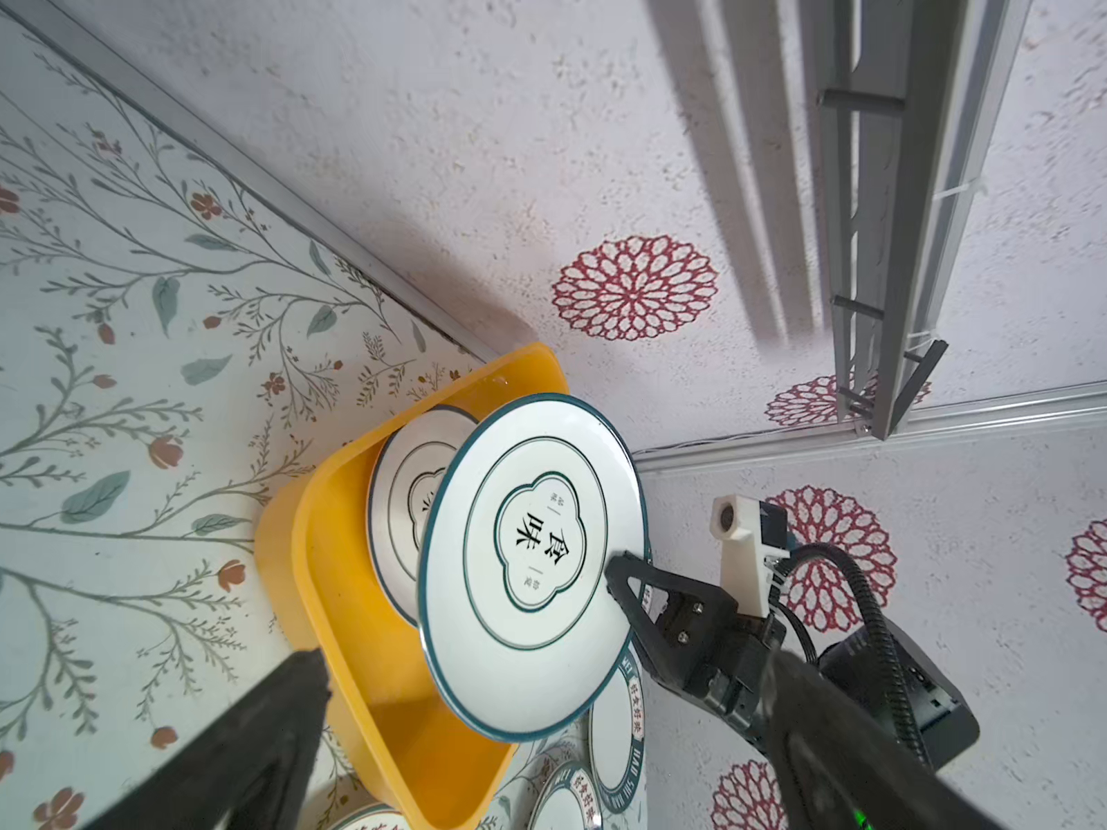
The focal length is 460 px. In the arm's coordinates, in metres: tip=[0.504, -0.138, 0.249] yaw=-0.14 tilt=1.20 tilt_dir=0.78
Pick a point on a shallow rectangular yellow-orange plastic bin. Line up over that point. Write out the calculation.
Shallow rectangular yellow-orange plastic bin: pixel (432, 768)
Where the gripper would land: (87, 640)
Offset right in the image ~ 0.203 m
Offset up in the image ~ -0.088 m
Image right, in the arm's axes = (cos(yaw), sin(yaw)) = (cos(-0.14), sin(-0.14)) = (0.990, -0.140)
Image up, in the arm's axes = (-sin(yaw), cos(yaw)) = (0.140, 0.990)
Move = offset right * image right + offset up * image up = 0.203 * (0.990, -0.140) + (-0.088) * (0.140, 0.990) = (0.189, -0.116) m
Target = tip + move = (0.504, -0.138) + (0.189, -0.116) = (0.693, -0.254) m
Distance to move = sqrt(0.189**2 + (-0.116)**2) = 0.222 m
Lined up already (within 0.02 m)? 0.222 >= 0.02, so no
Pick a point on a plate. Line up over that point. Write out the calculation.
Plate: pixel (537, 503)
Where the gripper would land: (87, 640)
Offset right in the image ~ 0.152 m
Offset up in the image ~ 0.068 m
Image right, in the arm's axes = (cos(yaw), sin(yaw)) = (cos(-0.14), sin(-0.14)) = (0.990, -0.140)
Image up, in the arm's axes = (-sin(yaw), cos(yaw)) = (0.140, 0.990)
Move = offset right * image right + offset up * image up = 0.152 * (0.990, -0.140) + 0.068 * (0.140, 0.990) = (0.160, 0.046) m
Target = tip + move = (0.504, -0.138) + (0.160, 0.046) = (0.664, -0.092) m
Distance to move = sqrt(0.160**2 + 0.046**2) = 0.166 m
Lined up already (within 0.02 m)? 0.166 >= 0.02, so no
